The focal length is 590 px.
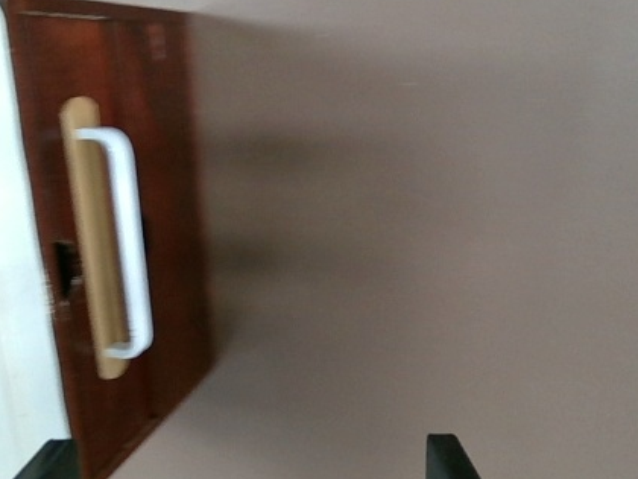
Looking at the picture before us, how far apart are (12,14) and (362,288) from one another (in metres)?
0.340

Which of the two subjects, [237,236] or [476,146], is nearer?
[476,146]

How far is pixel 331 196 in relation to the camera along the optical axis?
51.0 centimetres

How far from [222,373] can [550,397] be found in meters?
0.312

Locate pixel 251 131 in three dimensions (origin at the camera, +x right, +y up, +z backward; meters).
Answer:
(-0.060, 0.095, -0.515)

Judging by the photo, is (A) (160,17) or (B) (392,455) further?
(B) (392,455)

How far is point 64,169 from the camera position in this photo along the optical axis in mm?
377

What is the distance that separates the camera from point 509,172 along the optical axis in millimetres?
459

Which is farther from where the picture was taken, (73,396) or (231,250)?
(231,250)

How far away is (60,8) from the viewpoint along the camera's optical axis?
1.178 feet

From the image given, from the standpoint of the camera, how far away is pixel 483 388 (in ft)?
1.707

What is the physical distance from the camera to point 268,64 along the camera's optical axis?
492mm

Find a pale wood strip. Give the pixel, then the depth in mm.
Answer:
(88, 237), 399 mm

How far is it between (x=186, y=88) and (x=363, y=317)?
0.256 meters

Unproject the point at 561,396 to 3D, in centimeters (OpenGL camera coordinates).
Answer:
(20.1, -13.0, -50.0)

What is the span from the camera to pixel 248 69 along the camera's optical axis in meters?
0.499

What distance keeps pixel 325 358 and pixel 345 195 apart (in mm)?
161

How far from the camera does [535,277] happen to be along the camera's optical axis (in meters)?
0.477
